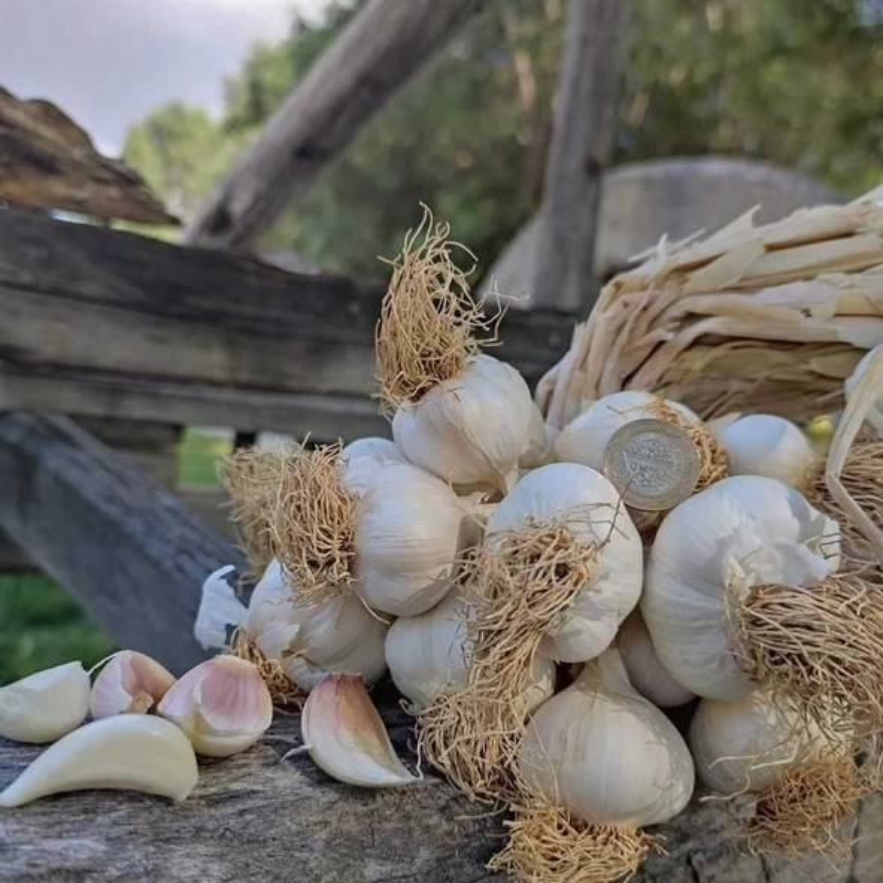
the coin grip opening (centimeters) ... 2.3
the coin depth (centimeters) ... 30.4
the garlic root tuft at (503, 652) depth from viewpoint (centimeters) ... 27.9
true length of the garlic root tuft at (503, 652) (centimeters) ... 6.0
